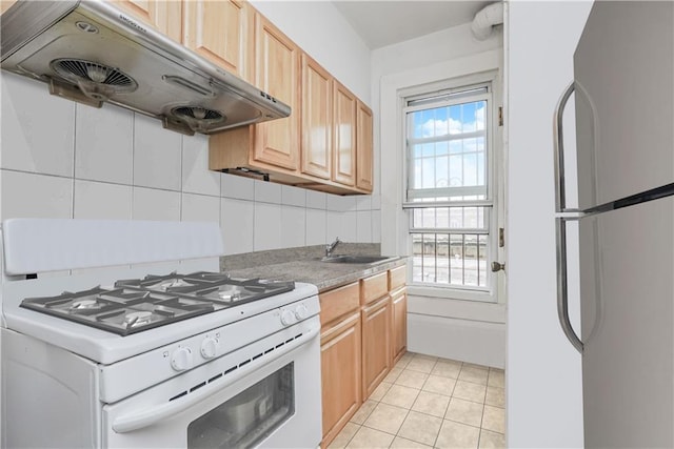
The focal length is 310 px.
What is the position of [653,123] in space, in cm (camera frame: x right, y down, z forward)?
(43, -14, 42)

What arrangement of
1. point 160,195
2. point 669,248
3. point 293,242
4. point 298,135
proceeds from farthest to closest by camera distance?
point 293,242
point 298,135
point 160,195
point 669,248

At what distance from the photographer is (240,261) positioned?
1.76 meters

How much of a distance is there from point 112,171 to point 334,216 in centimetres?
179

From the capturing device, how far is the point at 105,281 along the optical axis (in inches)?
45.7

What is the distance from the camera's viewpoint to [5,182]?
3.15 ft

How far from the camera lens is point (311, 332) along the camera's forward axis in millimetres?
1213

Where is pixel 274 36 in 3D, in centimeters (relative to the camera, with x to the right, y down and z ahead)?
(-33, -100, 165)

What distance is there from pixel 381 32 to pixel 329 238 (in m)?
1.88

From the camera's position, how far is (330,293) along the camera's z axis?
1506 millimetres

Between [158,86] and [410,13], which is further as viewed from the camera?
[410,13]

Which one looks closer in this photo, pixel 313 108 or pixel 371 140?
pixel 313 108

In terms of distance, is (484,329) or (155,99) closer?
(155,99)

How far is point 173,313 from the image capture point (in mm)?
836

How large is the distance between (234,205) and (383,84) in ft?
6.46

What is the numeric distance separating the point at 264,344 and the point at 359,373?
106cm

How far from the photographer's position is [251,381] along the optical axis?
96 cm

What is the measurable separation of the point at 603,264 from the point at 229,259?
1.54 meters

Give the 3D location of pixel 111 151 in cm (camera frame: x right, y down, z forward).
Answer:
(-88, -28, 122)

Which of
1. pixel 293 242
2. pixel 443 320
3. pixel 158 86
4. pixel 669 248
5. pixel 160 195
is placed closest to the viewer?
pixel 669 248

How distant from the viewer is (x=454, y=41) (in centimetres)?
268

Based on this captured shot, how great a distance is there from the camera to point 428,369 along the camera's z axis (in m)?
2.46

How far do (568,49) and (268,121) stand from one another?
1253 mm
